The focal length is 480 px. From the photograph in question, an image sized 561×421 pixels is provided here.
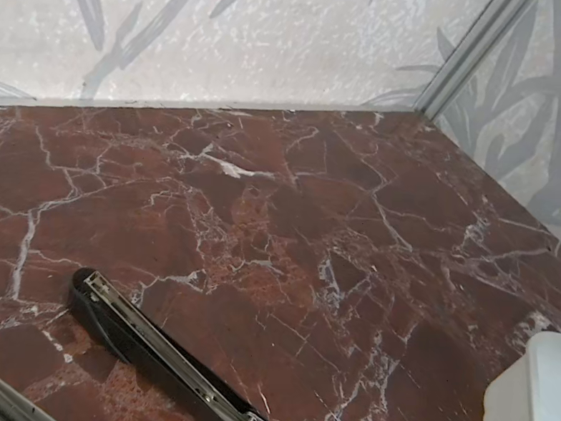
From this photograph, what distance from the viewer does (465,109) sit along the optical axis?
2.964ft

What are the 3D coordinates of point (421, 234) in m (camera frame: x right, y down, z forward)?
(0.143, 0.024, 0.611)

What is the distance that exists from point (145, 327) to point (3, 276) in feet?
0.360

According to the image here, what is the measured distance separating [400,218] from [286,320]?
0.242 metres

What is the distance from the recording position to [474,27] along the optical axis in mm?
859

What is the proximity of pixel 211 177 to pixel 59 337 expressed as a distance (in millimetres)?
240

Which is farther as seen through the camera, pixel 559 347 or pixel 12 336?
pixel 559 347

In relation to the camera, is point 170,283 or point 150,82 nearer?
point 170,283

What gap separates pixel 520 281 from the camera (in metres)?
0.639

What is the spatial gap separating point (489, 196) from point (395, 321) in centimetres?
33.5

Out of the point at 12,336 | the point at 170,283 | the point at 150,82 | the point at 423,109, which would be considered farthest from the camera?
the point at 423,109

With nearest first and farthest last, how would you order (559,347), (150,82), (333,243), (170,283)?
(170,283)
(559,347)
(333,243)
(150,82)

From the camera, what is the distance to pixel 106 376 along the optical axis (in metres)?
0.305

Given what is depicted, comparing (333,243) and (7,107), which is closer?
(7,107)

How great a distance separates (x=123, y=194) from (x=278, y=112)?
0.295 m

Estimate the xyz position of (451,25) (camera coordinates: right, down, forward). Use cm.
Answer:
(23.8, -26.1, 83.3)

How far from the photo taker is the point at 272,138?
61.0cm

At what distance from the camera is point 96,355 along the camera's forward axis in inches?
12.18

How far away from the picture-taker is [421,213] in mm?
645

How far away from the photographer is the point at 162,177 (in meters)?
0.463

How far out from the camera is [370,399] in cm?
40.9

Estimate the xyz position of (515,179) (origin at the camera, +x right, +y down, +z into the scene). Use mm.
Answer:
(329, -45, 866)

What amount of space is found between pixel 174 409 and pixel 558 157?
699 mm
